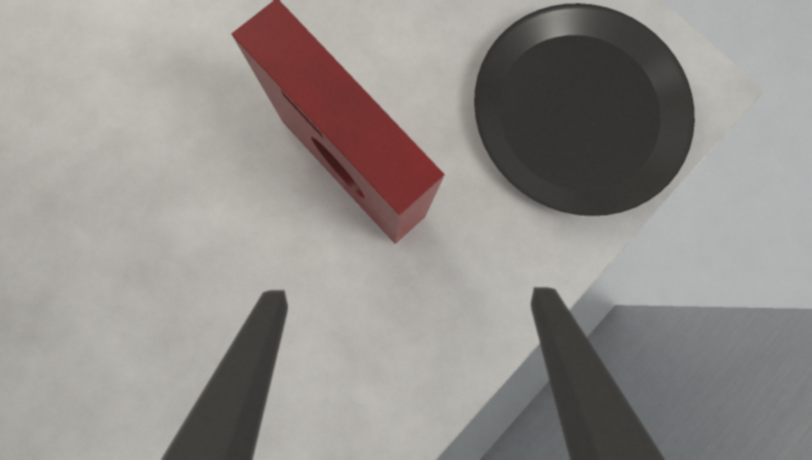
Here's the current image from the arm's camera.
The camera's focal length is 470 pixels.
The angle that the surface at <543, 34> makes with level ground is 25 degrees.
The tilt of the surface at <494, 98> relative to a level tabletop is 25 degrees.
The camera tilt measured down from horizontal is 81 degrees.
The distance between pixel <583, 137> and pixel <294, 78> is 0.259 m.
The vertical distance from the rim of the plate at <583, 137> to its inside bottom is 0.011 m.
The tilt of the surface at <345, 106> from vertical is 90 degrees.
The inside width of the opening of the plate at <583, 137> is 0.188 m.
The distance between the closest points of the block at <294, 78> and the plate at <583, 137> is 0.071 m.
